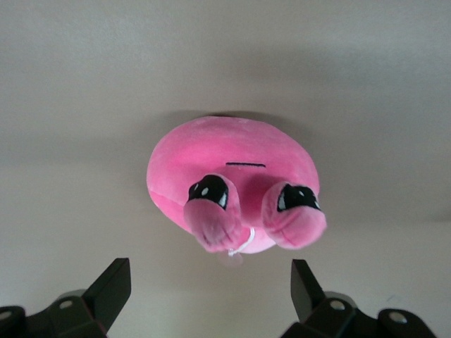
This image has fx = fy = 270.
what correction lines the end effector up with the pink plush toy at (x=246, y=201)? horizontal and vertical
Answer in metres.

0.027 to the right / 0.030 up

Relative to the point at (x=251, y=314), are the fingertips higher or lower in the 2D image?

higher

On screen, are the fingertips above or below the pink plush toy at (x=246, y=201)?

below

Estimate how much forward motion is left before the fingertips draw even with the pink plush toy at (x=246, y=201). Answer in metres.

0.077

